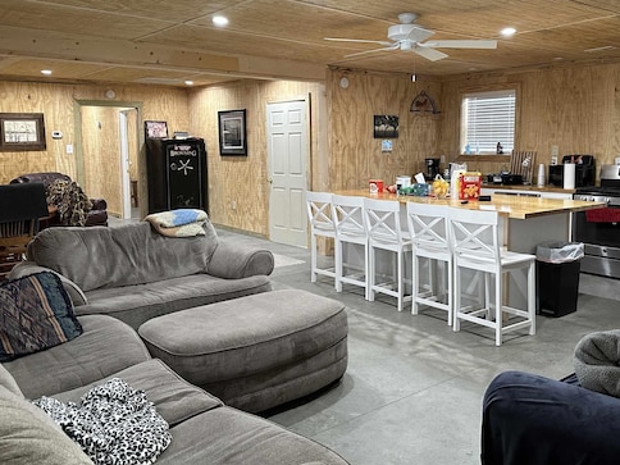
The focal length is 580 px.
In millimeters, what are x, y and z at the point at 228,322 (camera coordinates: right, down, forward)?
(-419, 462, 3055)

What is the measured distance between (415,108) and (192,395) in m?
6.32

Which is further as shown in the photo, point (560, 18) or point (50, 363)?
point (560, 18)

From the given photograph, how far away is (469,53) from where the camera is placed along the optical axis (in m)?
5.95

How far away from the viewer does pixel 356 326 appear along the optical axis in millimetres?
4565

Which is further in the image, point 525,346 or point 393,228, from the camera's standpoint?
point 393,228

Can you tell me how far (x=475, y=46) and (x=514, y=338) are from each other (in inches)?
85.4

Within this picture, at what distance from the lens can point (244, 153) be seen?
349 inches

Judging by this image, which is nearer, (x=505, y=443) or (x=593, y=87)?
(x=505, y=443)

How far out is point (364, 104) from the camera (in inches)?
286

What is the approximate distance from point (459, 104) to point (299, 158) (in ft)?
7.68

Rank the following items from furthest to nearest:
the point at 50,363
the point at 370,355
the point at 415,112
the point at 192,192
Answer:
the point at 192,192
the point at 415,112
the point at 370,355
the point at 50,363

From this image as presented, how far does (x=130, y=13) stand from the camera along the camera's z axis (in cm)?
420

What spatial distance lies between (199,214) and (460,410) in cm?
248

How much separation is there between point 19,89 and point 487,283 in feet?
24.1

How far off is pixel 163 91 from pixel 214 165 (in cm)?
160

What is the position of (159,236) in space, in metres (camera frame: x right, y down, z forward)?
(-1.12, 0.02, 4.38)

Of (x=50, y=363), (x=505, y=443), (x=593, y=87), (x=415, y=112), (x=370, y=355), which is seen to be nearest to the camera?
(x=505, y=443)

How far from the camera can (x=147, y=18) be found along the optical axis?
4.37 m

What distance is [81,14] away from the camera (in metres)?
4.28

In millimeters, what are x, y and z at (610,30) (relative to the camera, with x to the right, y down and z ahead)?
(2531, -1704, 4689)

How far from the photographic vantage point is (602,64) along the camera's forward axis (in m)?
6.27

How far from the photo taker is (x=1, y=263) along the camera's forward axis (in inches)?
246
